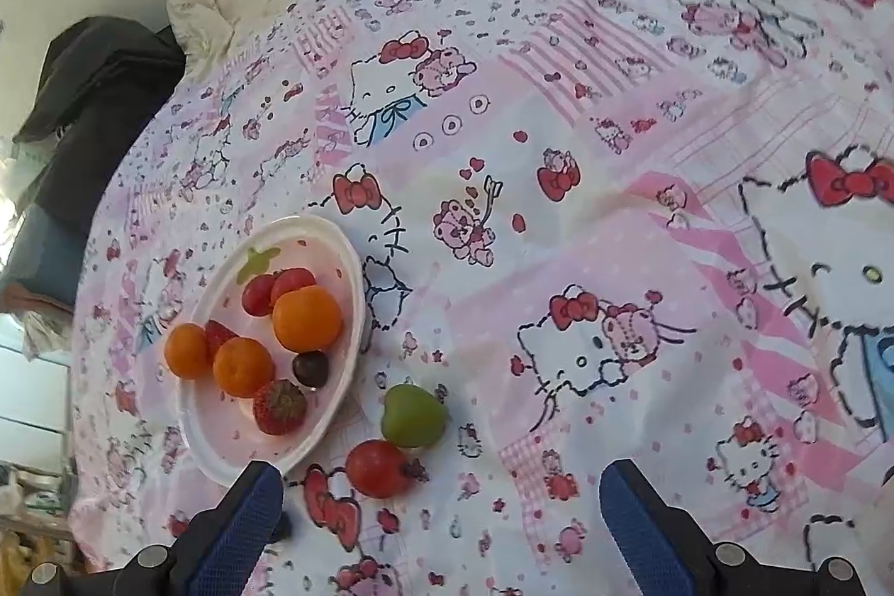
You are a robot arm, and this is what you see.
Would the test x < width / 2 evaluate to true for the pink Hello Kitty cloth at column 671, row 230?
no
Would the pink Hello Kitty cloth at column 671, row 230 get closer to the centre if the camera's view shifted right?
yes
